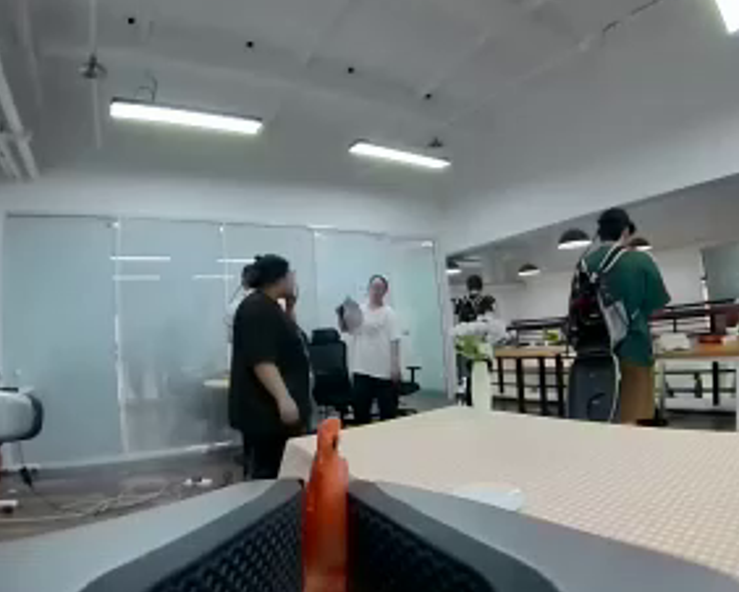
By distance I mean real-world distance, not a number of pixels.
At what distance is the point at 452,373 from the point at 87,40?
556.6 centimetres

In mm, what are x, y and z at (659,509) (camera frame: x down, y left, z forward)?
(386, -529, 597)

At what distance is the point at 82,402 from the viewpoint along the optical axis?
296.5cm

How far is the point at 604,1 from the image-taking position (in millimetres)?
2735

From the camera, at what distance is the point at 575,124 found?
389.4cm

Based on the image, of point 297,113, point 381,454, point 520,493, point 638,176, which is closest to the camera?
point 520,493

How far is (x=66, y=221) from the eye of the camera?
119.22 inches

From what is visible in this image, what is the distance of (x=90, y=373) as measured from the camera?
9.964ft

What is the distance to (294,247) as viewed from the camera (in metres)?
4.360

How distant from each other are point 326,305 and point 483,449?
3.542m

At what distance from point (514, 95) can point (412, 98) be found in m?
1.176

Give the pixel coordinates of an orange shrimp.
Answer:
[323,527]

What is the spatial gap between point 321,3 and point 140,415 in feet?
12.977

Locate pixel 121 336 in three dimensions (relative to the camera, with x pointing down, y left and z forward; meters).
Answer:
(0.397, 2.278, 3.241)

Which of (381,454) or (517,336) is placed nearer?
(381,454)

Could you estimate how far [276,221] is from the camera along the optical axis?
168.04 inches

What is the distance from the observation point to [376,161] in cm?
514.9
